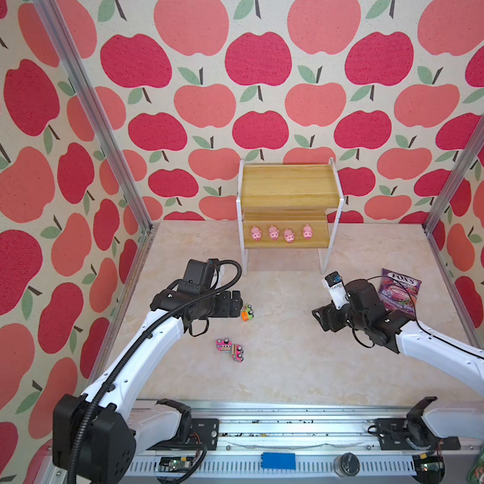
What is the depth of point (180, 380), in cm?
84.5
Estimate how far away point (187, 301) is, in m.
0.562
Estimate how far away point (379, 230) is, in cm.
122.2
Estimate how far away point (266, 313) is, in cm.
97.3
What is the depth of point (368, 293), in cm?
65.9
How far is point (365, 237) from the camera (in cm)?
120.2
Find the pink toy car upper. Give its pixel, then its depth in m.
(225, 345), 0.882 m
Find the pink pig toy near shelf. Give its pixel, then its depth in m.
(307, 231), 0.963 m
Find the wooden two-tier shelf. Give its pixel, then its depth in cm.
(291, 205), 82.3 cm
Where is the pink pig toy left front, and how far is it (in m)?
(255, 233), 0.958 m
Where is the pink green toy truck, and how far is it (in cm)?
(237, 350), 87.4 cm
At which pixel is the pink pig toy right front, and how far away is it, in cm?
(273, 232), 95.9 cm
